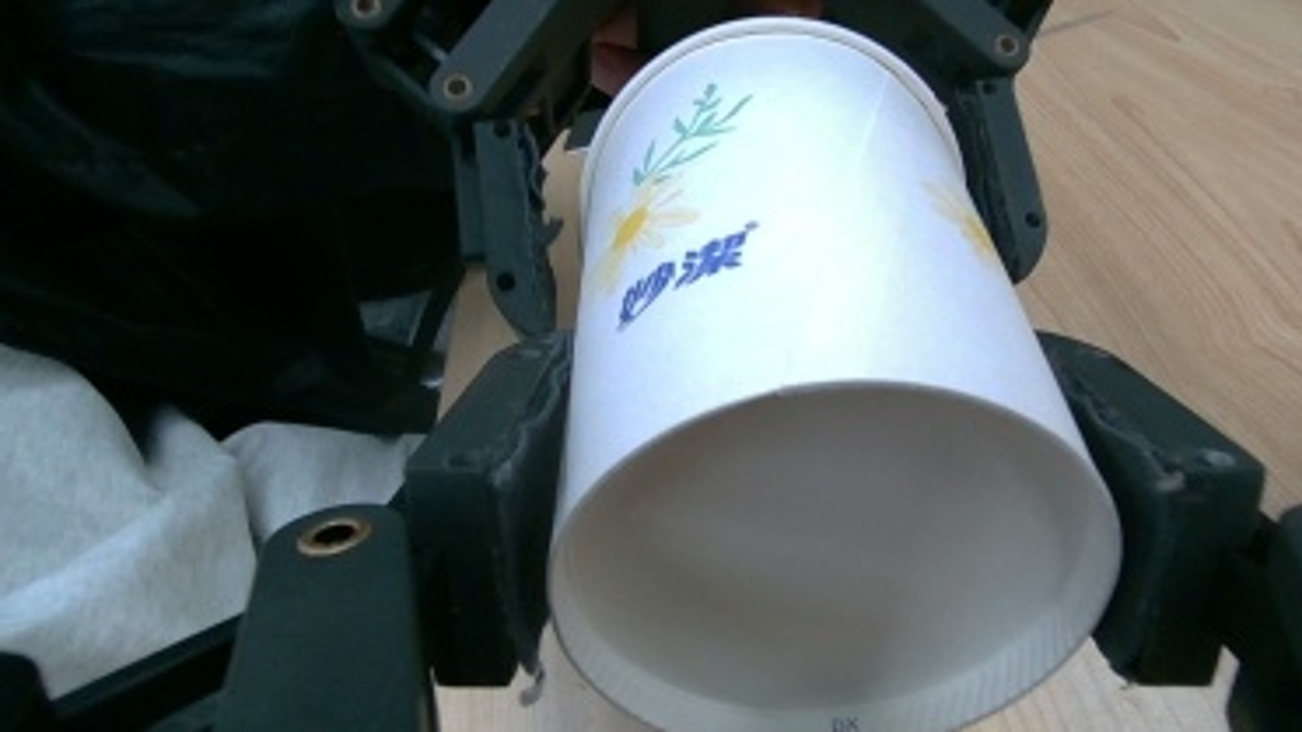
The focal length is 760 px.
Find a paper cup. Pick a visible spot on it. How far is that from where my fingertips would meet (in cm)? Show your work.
Where the fingertips would meet: pixel (793, 390), depth ~ 11.2 cm
Paper cup: pixel (834, 558), depth ~ 7.2 cm
Ahead = object depth - fingertip depth = 7.2 - 11.2 = -4.0 cm
Right of the fingertips ~ 0.1 cm
Down from the fingertips ~ 1.3 cm
Straight-line distance = sqrt(ahead**2 + right**2 + down**2) = sqrt((-4.0)**2 + 0.1**2 + 1.3**2) = 4.2 cm
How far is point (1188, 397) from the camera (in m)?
0.247
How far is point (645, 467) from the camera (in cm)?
6.6
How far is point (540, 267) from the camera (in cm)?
13.4
